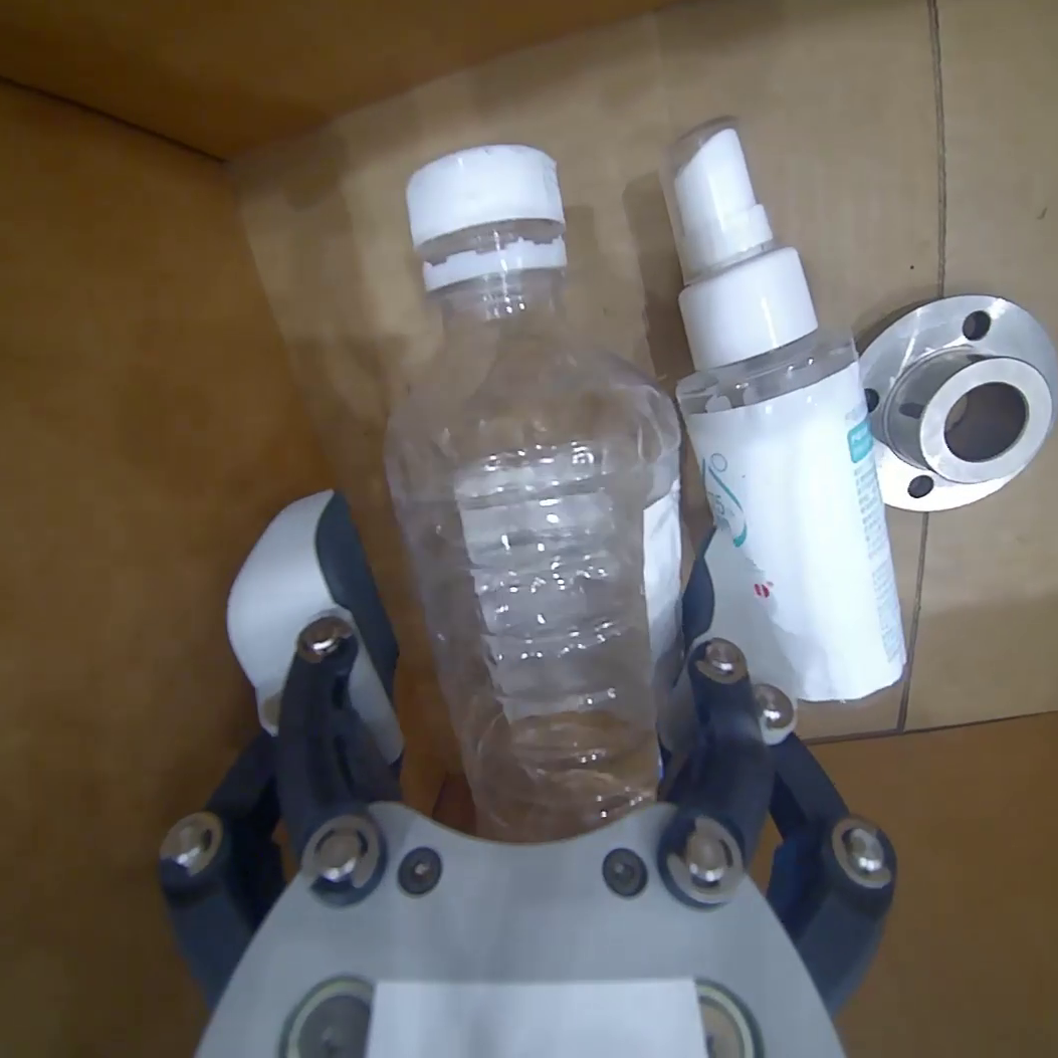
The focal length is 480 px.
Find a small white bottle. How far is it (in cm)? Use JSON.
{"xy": [774, 407], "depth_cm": 10.2}
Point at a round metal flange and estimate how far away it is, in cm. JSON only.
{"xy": [962, 378], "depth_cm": 10.3}
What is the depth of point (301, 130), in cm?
11.8
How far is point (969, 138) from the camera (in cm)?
10.2
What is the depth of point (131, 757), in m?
0.08
